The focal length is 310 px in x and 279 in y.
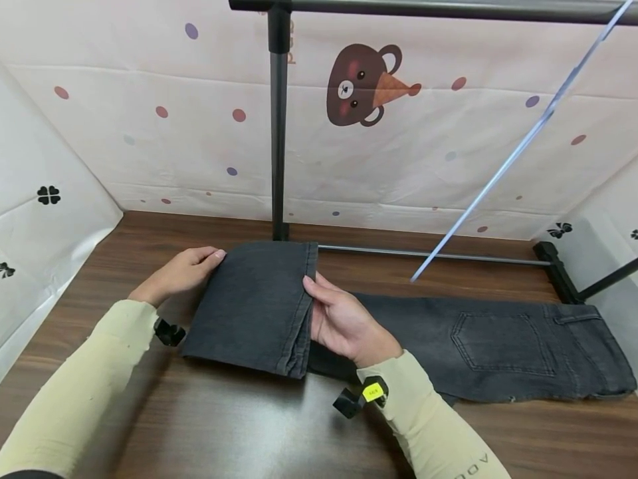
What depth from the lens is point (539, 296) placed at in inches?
24.56

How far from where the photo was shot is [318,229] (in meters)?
0.708

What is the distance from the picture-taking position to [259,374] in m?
0.492

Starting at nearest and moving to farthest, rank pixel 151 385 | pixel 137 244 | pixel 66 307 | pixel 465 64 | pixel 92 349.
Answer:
pixel 92 349
pixel 465 64
pixel 151 385
pixel 66 307
pixel 137 244

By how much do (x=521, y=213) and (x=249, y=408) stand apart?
0.651 metres

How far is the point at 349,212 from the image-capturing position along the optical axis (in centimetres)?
67.0

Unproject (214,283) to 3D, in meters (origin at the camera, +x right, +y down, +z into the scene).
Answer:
(-0.173, 0.081, 0.499)

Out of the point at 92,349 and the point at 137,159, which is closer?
the point at 92,349

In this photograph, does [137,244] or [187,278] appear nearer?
[187,278]

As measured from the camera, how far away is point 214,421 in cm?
44.1

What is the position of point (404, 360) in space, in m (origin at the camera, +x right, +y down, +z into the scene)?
(0.101, 0.158, 0.374)

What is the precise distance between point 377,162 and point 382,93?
0.136 m

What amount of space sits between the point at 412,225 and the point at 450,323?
9.29 inches

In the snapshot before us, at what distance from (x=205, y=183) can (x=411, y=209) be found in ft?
1.396

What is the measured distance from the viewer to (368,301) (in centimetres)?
56.7

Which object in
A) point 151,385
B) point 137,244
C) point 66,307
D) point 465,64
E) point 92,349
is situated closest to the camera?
point 92,349

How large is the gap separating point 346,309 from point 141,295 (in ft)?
0.932

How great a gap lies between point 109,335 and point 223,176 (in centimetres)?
34.8

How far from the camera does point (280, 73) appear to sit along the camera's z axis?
0.282 m

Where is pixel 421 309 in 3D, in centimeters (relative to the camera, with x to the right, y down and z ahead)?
(18.1, 13.9, 56.6)

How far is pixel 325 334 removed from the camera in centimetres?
40.6

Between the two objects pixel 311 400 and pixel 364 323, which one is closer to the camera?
pixel 364 323

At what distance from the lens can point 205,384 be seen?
47.3 cm
